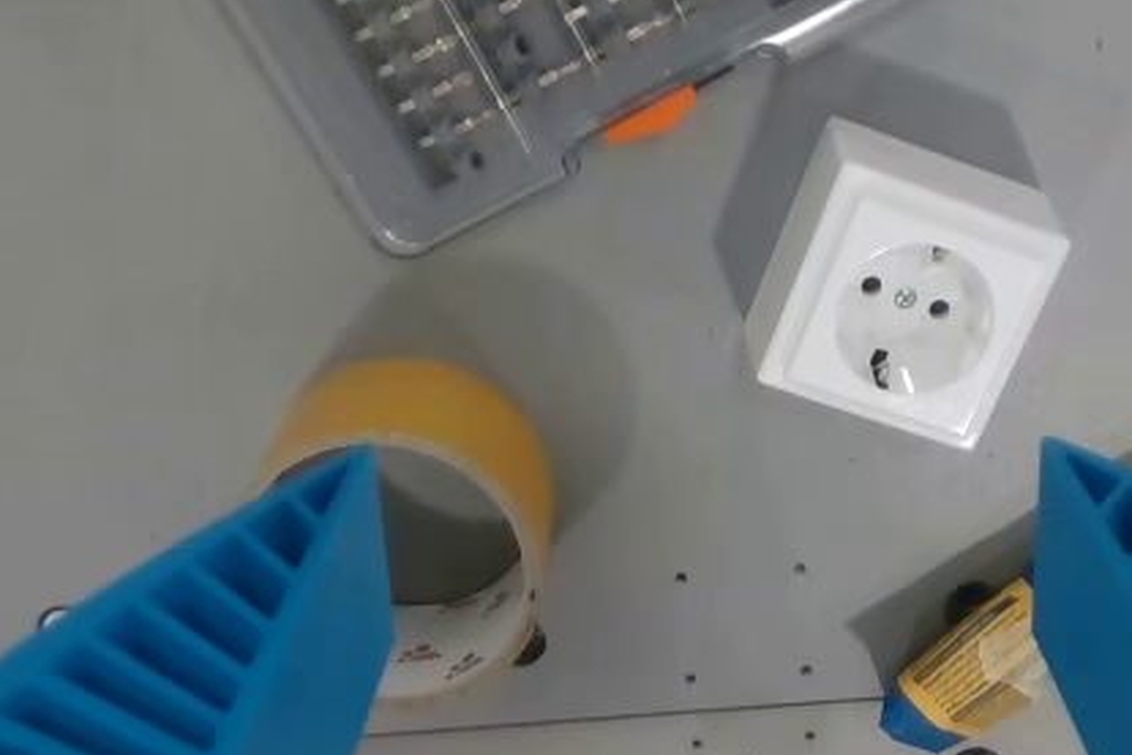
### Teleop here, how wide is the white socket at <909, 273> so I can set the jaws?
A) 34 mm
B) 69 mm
B)

